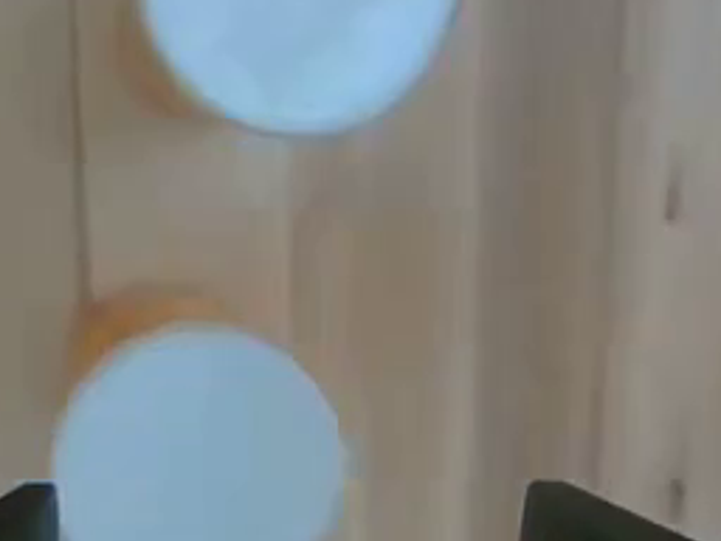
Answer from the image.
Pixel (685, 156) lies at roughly 233 mm from the camera.
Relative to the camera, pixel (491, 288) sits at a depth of 221 mm.
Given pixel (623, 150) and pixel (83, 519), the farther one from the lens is pixel (623, 150).
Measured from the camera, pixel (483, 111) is 214 mm away.
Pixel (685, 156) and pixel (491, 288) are 56 mm apart.
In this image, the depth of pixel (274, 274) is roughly 203 mm.
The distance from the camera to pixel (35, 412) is 189 mm.
